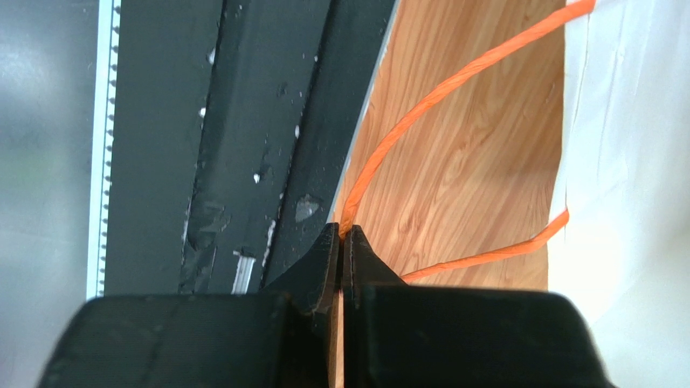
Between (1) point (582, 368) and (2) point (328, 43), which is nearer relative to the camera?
(1) point (582, 368)

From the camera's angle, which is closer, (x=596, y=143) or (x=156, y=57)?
(x=156, y=57)

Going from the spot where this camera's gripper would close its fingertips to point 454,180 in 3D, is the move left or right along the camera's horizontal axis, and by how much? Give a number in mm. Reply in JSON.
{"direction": "right", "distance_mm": 84}

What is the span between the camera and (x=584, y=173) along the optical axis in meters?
0.26

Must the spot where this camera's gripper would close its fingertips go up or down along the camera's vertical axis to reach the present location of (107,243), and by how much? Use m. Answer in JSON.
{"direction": "down", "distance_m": 0.020}

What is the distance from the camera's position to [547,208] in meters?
0.27

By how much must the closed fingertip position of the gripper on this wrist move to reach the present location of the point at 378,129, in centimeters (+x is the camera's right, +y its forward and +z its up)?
(2.7, 8.9, 6.1)

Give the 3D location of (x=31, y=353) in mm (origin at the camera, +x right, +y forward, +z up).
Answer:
(-257, 287, -134)

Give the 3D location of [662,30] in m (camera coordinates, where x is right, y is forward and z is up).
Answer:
(0.206, 0.221, 0.104)

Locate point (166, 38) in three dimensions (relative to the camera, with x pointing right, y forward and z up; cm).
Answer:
(-10.4, 20.5, 9.2)

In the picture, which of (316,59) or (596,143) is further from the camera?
(596,143)

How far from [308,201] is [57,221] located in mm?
179

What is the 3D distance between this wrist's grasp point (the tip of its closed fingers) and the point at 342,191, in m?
0.11

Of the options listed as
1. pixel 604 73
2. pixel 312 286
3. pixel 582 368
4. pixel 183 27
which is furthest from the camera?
pixel 604 73

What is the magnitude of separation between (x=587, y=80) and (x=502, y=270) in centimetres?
15.4

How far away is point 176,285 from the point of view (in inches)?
10.61

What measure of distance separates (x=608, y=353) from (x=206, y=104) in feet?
1.31

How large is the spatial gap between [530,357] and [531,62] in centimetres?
24.6

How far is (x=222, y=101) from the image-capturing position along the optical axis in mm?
222

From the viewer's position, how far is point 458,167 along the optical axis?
0.826ft

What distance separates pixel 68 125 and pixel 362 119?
191mm

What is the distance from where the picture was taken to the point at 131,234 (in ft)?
0.82

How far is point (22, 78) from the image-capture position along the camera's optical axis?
0.21 m

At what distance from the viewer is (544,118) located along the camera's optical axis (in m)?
0.24

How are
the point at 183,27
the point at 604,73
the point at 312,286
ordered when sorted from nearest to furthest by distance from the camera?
the point at 312,286 → the point at 183,27 → the point at 604,73

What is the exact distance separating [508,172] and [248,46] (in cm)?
20.0

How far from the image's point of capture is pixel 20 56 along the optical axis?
206mm
